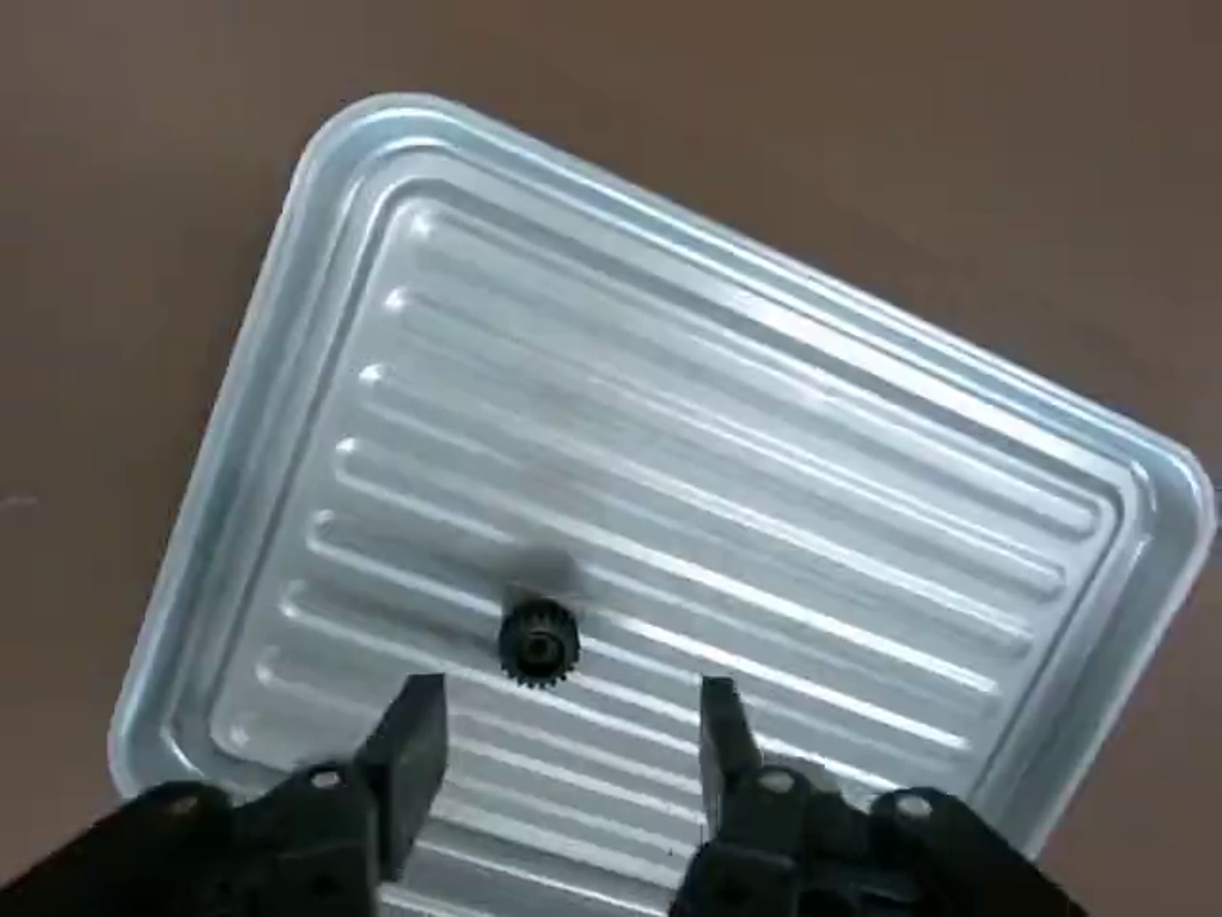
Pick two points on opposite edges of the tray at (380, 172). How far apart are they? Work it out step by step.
Actual size ≈ 26.4 cm
Edge pixels: (212, 413), (1063, 807)
Apparent size = √((1063 - 212)² + (807 - 413)²) = 938 px
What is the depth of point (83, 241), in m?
0.175
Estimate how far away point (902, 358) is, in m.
0.197
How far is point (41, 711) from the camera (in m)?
0.196
